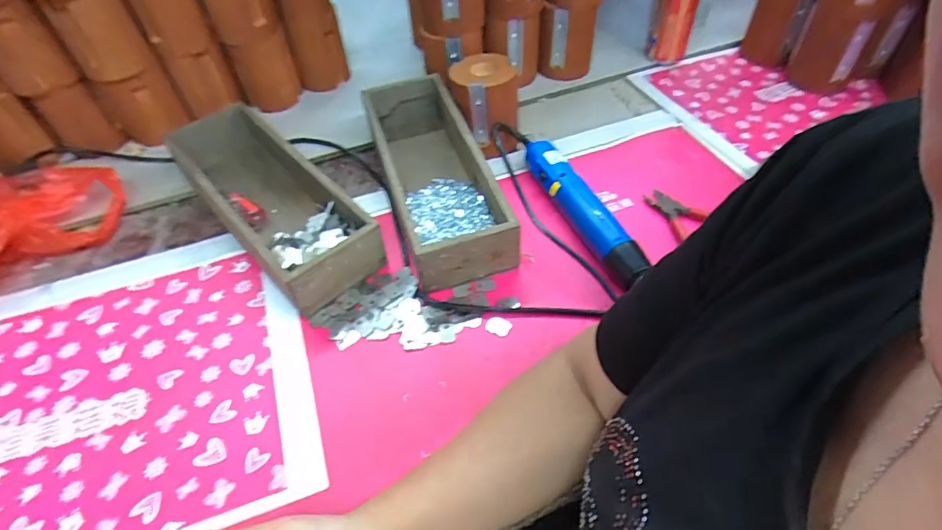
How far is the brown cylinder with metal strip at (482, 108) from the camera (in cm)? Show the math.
Endpoints: (453, 64), (498, 154)
Actual span ≈ 12.1 cm
Apparent span = √((498 - 453)² + (154 - 64)²) = 101 px
Focal length ≈ 510 px
Depth = focal length × actual span / apparent span = 510 × 12.1 / 101 = 61.1 cm
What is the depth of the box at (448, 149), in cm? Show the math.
Endpoints: (412, 79), (477, 280)
Actual span ≈ 23.4 cm
Apparent span = √((477 - 412)² + (280 - 79)²) = 211 px
Depth = focal length × actual span / apparent span = 510 × 23.4 / 211 = 56.6 cm
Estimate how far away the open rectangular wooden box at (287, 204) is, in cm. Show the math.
Endpoints: (206, 116), (354, 285)
Actual span ≈ 23.9 cm
Apparent span = √((354 - 206)² + (285 - 116)²) = 225 px
Depth = focal length × actual span / apparent span = 510 × 23.9 / 225 = 54.2 cm
